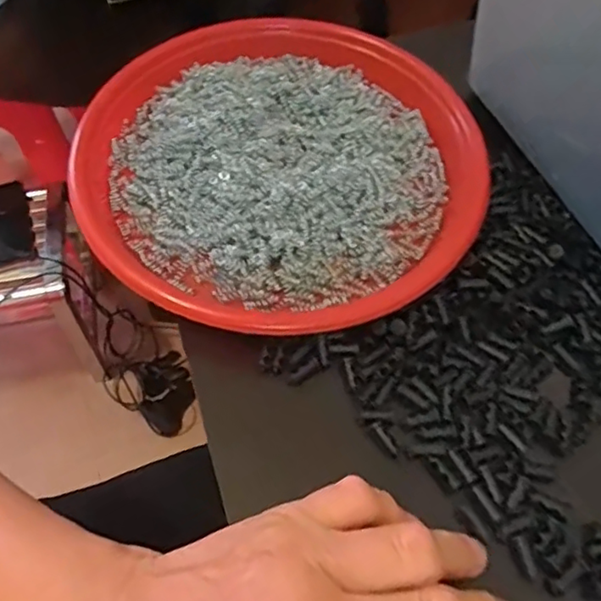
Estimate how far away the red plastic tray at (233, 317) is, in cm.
36.2
